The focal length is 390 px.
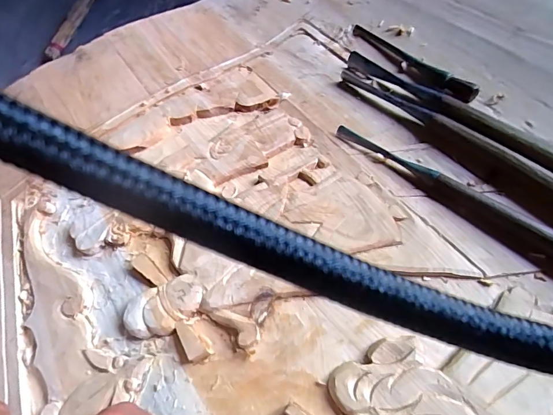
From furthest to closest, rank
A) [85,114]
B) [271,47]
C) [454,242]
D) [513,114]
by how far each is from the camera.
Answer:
[271,47], [85,114], [513,114], [454,242]

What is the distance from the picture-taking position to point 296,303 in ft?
0.81

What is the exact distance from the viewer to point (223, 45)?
413mm

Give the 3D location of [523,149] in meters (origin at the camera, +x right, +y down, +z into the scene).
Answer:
(0.177, -0.041, 0.278)

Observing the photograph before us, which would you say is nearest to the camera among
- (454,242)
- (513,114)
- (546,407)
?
(546,407)

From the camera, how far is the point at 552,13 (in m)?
0.33

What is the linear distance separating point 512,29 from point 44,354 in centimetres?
44.4

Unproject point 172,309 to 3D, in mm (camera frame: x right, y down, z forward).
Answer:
(-66, 65, 246)

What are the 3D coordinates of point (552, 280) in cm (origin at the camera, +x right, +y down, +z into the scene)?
(17.3, 4.6, 24.4)

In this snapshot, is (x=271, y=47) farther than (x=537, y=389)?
Yes

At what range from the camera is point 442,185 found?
0.928ft

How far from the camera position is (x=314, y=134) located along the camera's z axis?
0.33m

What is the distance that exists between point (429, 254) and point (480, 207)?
0.05m

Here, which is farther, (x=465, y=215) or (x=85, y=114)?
(x=85, y=114)

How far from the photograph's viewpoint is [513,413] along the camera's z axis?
19.9cm

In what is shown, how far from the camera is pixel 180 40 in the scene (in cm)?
41.9

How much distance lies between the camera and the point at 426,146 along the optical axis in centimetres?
31.3

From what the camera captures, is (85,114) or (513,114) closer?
(513,114)

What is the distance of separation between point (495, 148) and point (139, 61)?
13.33 inches

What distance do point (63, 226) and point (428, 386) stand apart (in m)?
0.28

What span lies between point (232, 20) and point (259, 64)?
92 mm

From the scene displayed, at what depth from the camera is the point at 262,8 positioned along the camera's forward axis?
0.45 meters

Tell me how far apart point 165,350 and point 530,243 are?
24.5 cm
